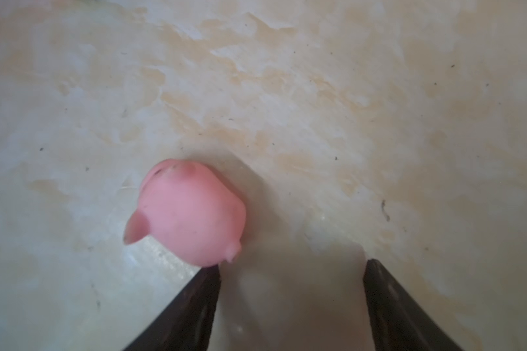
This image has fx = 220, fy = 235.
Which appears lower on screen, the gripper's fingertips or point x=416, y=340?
Point x=416, y=340 is lower in the frame.
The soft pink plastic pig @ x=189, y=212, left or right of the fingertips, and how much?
For the soft pink plastic pig @ x=189, y=212: 1.5 in left.
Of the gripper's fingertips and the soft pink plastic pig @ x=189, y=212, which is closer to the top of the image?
The soft pink plastic pig @ x=189, y=212 is closer to the top edge than the gripper's fingertips.
